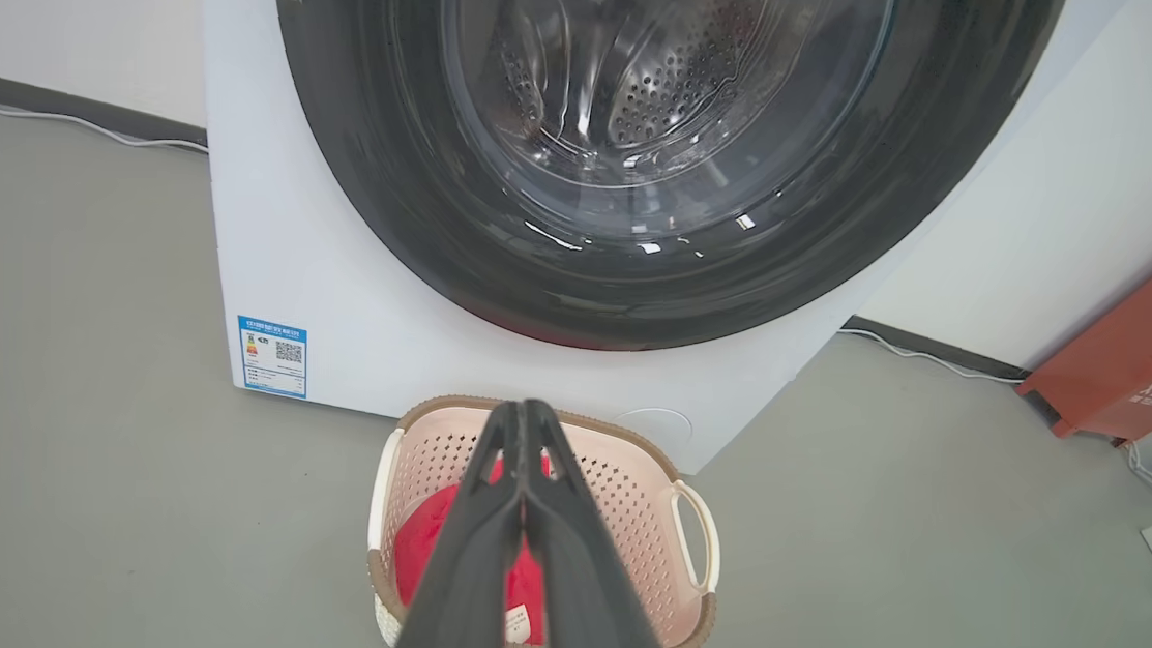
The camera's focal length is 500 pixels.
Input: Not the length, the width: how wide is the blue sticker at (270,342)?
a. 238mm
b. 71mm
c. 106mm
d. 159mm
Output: b
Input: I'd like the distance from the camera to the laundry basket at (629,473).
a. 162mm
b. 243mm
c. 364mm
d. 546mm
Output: d
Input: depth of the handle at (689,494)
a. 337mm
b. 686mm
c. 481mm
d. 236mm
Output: c
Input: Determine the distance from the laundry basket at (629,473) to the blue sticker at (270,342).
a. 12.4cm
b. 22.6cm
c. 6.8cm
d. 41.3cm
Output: d
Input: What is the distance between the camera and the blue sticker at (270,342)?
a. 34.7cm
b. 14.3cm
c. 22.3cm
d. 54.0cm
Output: d
